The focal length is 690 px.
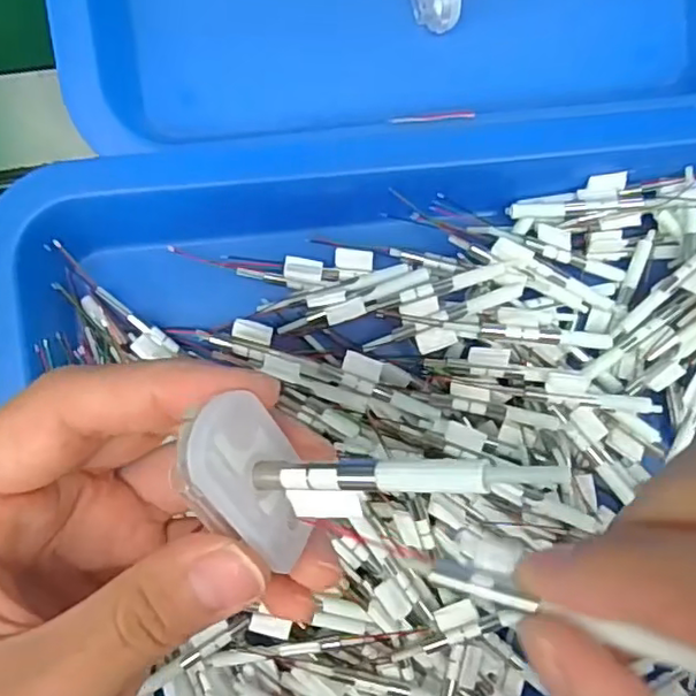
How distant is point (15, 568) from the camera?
147 millimetres

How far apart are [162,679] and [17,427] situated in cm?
14.7

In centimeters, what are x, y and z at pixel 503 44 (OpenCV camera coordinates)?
(6.1, -11.9, 28.4)

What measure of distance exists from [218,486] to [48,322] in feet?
0.48

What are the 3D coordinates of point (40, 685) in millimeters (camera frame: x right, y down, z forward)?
(-56, 61, 120)

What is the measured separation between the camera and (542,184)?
0.27 m

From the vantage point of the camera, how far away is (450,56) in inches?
11.16

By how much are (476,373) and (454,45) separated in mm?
131

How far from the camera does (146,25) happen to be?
0.27m

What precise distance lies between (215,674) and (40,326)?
0.14m

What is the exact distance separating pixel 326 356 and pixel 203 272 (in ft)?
0.20

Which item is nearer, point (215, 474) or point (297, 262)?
point (215, 474)

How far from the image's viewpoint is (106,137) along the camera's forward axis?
243 mm

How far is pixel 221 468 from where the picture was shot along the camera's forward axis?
12.2 cm

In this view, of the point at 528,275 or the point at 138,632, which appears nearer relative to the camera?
the point at 138,632

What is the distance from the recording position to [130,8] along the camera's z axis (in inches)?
10.45

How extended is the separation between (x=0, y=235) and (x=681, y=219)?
0.25 metres

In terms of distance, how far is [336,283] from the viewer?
262 mm

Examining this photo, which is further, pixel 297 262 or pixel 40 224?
pixel 297 262

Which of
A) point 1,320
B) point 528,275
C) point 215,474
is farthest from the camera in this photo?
point 528,275

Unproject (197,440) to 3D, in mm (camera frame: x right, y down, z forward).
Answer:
(-26, 16, 118)

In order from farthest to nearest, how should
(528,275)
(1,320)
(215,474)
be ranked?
1. (528,275)
2. (1,320)
3. (215,474)

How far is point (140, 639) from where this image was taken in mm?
126
